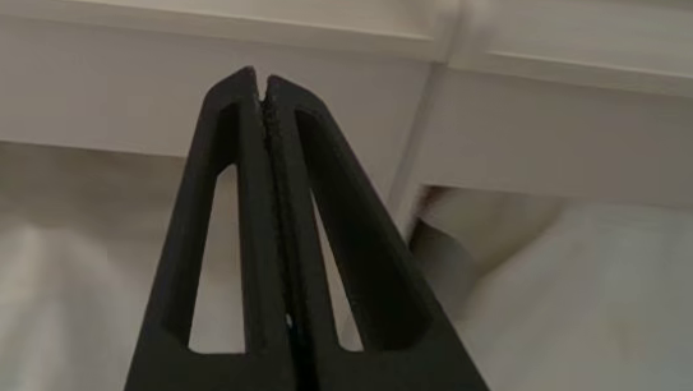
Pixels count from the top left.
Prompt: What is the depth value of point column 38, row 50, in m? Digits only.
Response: 0.455

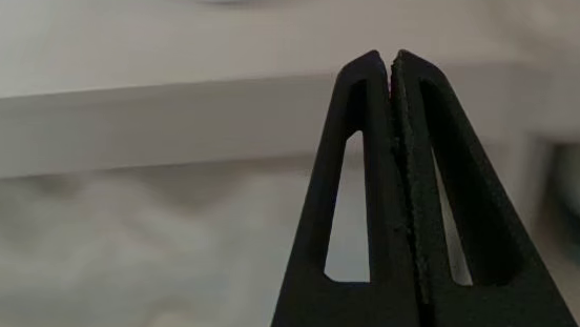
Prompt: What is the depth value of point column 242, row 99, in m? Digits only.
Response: 0.537

